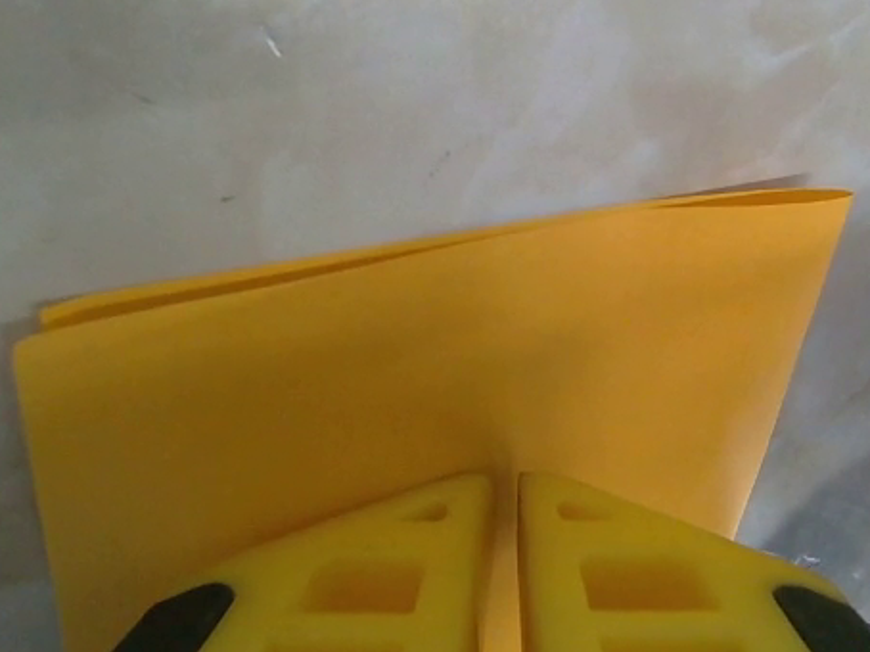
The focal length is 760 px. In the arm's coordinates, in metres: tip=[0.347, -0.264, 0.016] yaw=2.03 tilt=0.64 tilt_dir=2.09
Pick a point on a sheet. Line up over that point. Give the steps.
Sheet: pixel (434, 363)
Spot straight below the gripper: (496, 502)
Gap right in the image ≈ -0.009 m
Gap up in the image ≈ 0.025 m
Image right, in the arm's axes = (cos(yaw), sin(yaw)) = (cos(2.03), sin(2.03)) = (-0.443, 0.896)
Image up, in the arm's axes = (-sin(yaw), cos(yaw)) = (-0.896, -0.443)
Move = gap right × image right + gap up × image up = -0.009 × (-0.443, 0.896) + 0.025 × (-0.896, -0.443) = (-0.018, -0.019) m
Goal = tip + move = (0.347, -0.264) + (-0.018, -0.019) = (0.329, -0.283) m
Distance to move = √((-0.018)² + (-0.019)²) = 0.026 m
Lined up before moving (within 0.02 m)? 0.026 ≥ 0.02, so no
